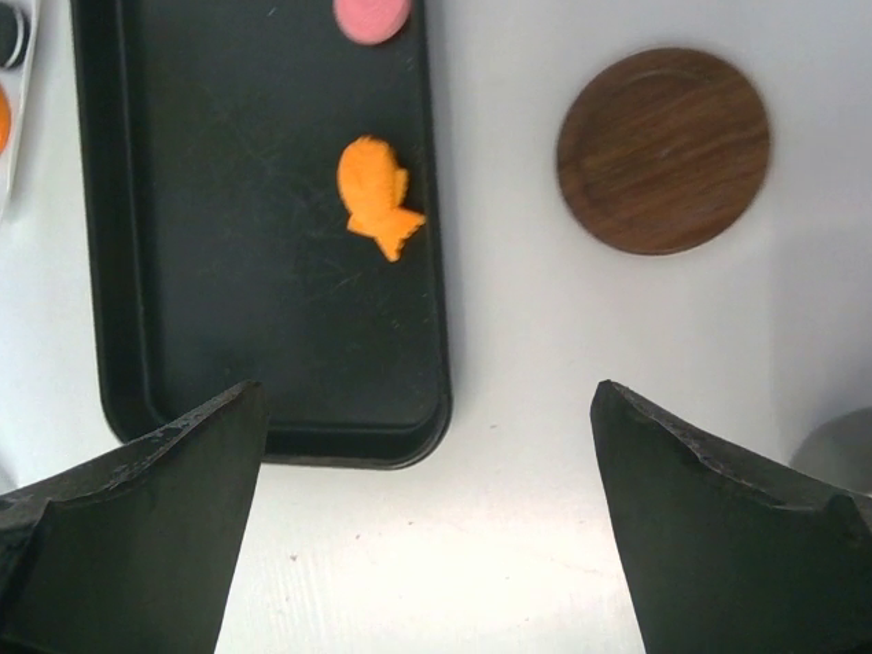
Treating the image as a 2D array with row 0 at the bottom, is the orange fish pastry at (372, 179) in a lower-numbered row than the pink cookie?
Yes
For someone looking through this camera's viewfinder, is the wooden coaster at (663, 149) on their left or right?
Right
